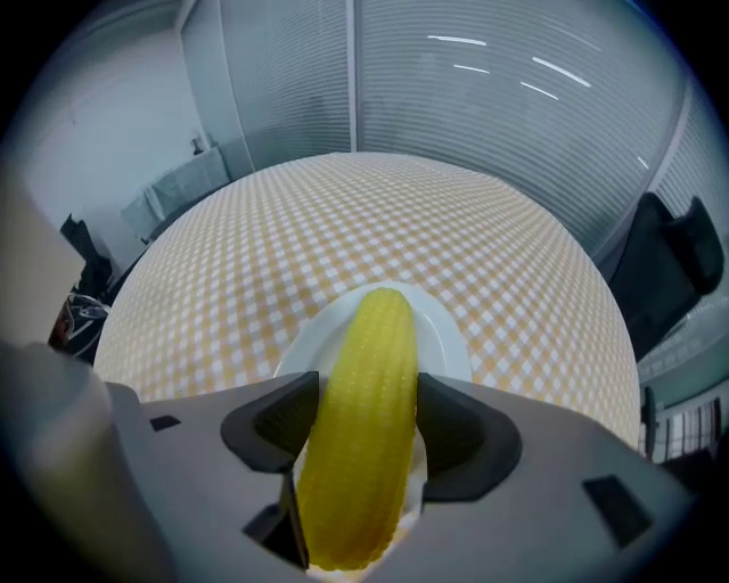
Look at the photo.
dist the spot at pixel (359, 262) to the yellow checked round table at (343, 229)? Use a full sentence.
The estimated distance from the yellow checked round table at (343, 229) to the spot at pixel (359, 262) is 6 centimeters.
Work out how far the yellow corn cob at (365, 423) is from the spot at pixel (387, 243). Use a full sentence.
The direct distance between the yellow corn cob at (365, 423) and the spot at pixel (387, 243) works out to 17 centimeters.
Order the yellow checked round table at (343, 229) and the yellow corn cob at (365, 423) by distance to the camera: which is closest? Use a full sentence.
Between the yellow checked round table at (343, 229) and the yellow corn cob at (365, 423), the one more in the foreground is the yellow corn cob.
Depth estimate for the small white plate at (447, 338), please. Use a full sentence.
From the look of it, the small white plate at (447, 338) is 12 centimeters from the camera.
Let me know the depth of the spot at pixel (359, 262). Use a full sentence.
From the lens, the spot at pixel (359, 262) is about 17 centimeters away.
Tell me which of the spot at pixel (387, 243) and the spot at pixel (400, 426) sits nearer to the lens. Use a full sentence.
Measured from the camera, the closer of the spot at pixel (387, 243) and the spot at pixel (400, 426) is the spot at pixel (400, 426).
